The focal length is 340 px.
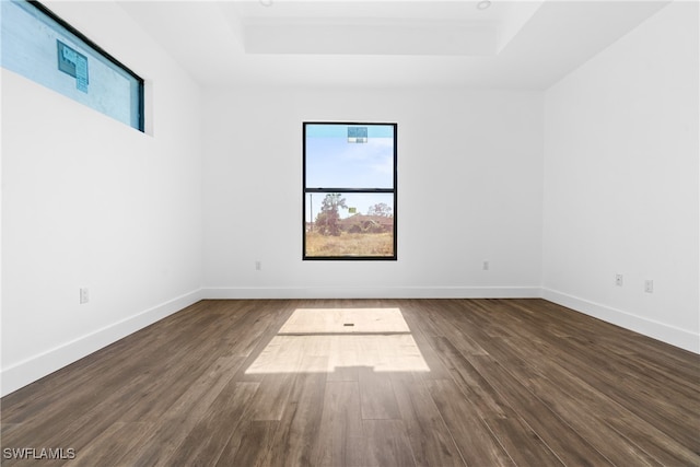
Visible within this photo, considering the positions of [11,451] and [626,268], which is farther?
[626,268]

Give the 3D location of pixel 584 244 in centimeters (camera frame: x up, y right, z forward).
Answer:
(-12, 266, 387)

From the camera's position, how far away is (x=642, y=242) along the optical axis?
3.11 m

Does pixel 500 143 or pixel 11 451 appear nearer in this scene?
pixel 11 451

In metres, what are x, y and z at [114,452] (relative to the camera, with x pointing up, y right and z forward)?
(-0.89, -0.96, 1.39)

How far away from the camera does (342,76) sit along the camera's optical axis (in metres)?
4.16

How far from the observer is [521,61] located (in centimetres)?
381

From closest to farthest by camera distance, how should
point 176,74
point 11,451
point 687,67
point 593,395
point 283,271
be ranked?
1. point 11,451
2. point 593,395
3. point 687,67
4. point 176,74
5. point 283,271

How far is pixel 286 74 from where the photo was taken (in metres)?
4.14

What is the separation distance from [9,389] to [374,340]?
2.31 meters

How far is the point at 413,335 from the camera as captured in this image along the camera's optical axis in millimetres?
3008

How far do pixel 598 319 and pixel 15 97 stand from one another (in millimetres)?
5042

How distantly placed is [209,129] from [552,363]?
4579mm

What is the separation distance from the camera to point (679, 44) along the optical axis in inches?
109

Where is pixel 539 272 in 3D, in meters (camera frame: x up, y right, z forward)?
(-0.54, 2.60, 4.67)

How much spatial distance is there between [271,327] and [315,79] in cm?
303

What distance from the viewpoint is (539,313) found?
379 cm

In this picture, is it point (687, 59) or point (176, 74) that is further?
point (176, 74)

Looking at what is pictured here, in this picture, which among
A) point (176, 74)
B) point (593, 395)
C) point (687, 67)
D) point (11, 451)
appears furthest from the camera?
point (176, 74)

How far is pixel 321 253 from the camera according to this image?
15.4 feet

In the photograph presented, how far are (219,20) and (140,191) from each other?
5.73ft

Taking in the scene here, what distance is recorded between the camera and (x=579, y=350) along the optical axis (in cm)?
261

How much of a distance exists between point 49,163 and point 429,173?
3909mm
